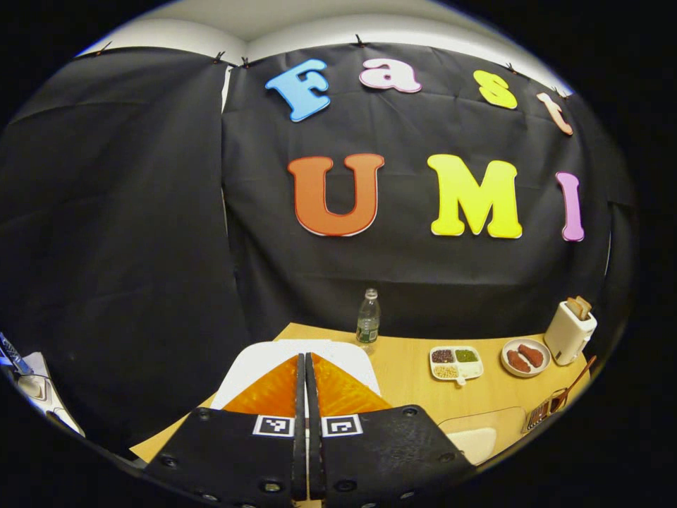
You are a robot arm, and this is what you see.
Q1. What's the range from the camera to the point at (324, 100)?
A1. 0.613 meters.

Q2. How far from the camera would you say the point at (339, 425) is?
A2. 0.062 meters.

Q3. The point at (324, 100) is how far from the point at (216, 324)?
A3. 0.998 meters.

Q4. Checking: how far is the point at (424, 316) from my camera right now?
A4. 0.680 meters.

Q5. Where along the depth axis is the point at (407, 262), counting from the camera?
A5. 0.662 meters.

